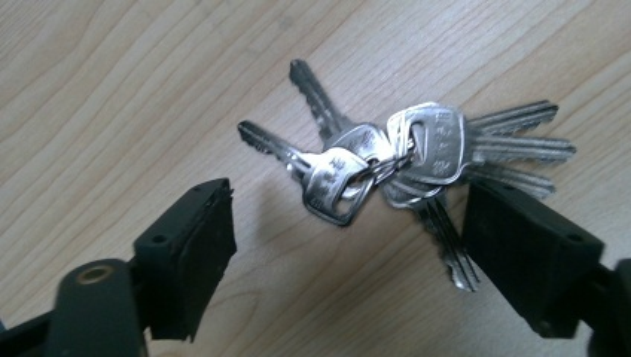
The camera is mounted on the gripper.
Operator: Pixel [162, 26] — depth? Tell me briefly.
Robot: About 121mm from the camera.
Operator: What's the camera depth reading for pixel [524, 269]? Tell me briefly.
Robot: Depth: 68mm.
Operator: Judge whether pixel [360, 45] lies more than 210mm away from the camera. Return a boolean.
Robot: False
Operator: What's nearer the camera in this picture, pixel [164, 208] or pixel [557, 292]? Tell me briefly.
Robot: Going with pixel [557, 292].
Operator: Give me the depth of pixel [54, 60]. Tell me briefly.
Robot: Roughly 129mm from the viewpoint.
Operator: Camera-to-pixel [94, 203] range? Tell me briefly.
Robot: Roughly 124mm from the viewpoint.
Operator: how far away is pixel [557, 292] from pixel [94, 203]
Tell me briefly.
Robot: Best guess: 147mm.
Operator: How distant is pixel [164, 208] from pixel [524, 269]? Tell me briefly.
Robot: Roughly 113mm.
